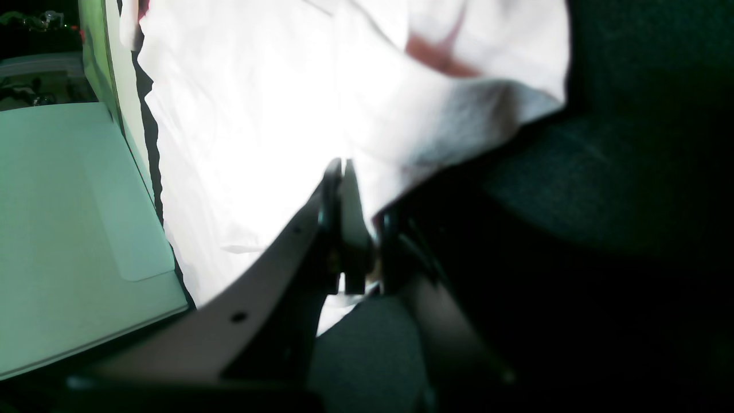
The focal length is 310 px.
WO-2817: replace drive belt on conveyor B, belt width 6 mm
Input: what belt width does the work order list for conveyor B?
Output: The work order lists a belt width of 6 mm.
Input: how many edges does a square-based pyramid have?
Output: Eight edges
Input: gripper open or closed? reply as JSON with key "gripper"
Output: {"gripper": "closed"}
Input: Could you work out the distance between the spot at pixel (143, 289) and the spot at (246, 115)?
Output: 61 centimetres
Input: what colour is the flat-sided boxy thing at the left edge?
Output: It's a pale green.
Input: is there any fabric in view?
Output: Yes, there is fabric in view.
Input: The spot at (246, 115) is how far from the camera?
Output: 22 centimetres
